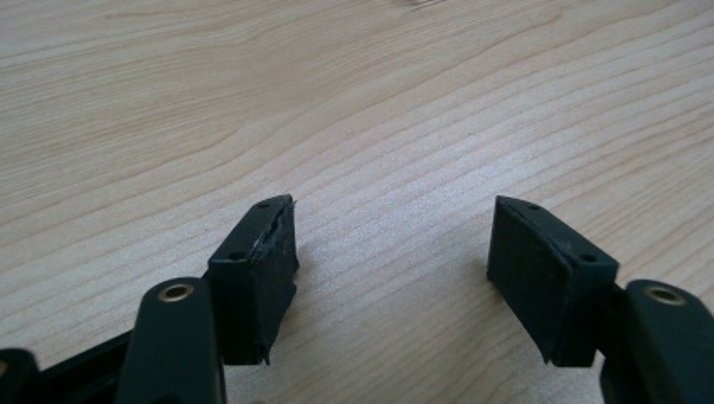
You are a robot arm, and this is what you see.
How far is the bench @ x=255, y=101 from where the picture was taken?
Looks like 141 millimetres.
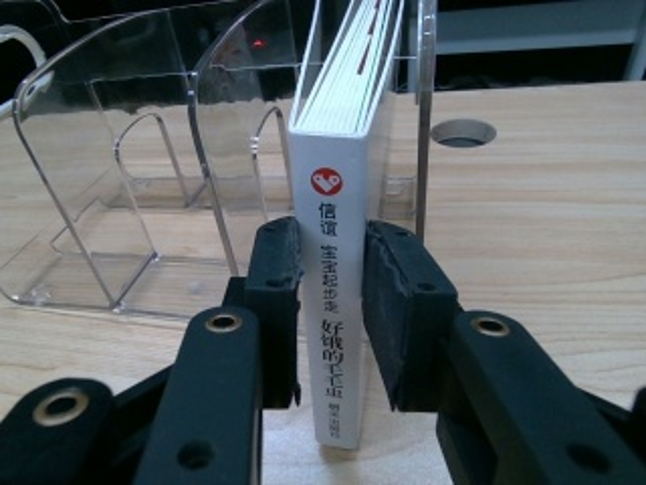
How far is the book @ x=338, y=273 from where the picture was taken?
Looks like 105 millimetres.
